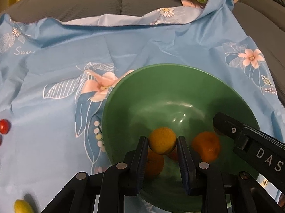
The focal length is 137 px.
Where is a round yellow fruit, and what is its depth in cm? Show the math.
Pixel: (162, 140)
Edge pixels: (162, 127), (162, 155)
Apparent size = 155 - 127 = 28 px
True size ≈ 2.4 cm
Depth = focal length * true size / apparent size = 137 * 2.4 / 28 = 11.7 cm
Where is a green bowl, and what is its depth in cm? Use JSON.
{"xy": [128, 94], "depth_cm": 18.1}
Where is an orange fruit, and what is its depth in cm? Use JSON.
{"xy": [205, 145], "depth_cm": 17.2}
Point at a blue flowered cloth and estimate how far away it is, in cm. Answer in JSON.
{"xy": [53, 68], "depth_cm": 24.1}
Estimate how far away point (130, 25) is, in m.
0.42
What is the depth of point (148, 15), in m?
0.41
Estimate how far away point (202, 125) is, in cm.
23.6
